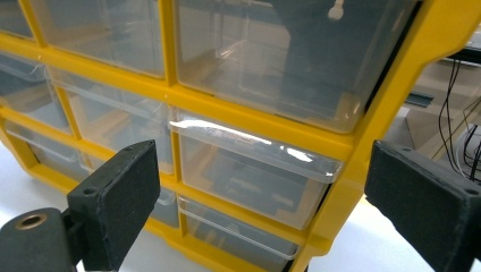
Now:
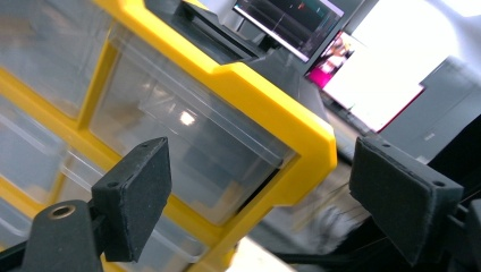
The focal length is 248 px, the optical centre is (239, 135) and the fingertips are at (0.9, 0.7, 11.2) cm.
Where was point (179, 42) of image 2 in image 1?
out of view
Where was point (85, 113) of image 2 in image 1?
[169, 70]
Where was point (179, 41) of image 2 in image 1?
out of view
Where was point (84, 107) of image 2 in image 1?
[166, 63]
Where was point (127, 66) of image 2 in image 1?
[187, 4]
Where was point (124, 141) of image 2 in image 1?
[217, 85]
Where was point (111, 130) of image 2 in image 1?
[200, 78]
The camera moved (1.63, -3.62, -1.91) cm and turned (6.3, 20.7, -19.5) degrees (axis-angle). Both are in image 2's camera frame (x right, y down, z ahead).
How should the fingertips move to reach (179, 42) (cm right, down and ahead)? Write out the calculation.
Match in image 1: out of view, so can't triangulate
Estimated depth ≈ 12.4 cm
Right of the camera = (x − centre x) × depth / focal length = (179 − 239) × 12.4 / 248 = -3.0 cm
Down from the camera = (y − centre y) × depth / focal length = (42 − 135) × 12.4 / 248 = -4.7 cm
Offset = (right, down, depth) − fingertips = (-3.0, -4.7, 12.4) − (0.9, 0.7, 11.2) = (-3.9, -5.4, 1.2) cm
Between the fingers? no
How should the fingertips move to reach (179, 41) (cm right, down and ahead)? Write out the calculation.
Match in image 1: out of view, so can't triangulate
Estimated depth ≈ 12.4 cm
Right of the camera = (x − centre x) × depth / focal length = (179 − 239) × 12.4 / 248 = -3.0 cm
Down from the camera = (y − centre y) × depth / focal length = (41 − 135) × 12.4 / 248 = -4.7 cm
Offset = (right, down, depth) − fingertips = (-3.0, -4.7, 12.4) − (0.9, 0.7, 11.2) = (-3.9, -5.4, 1.2) cm
Between the fingers? no
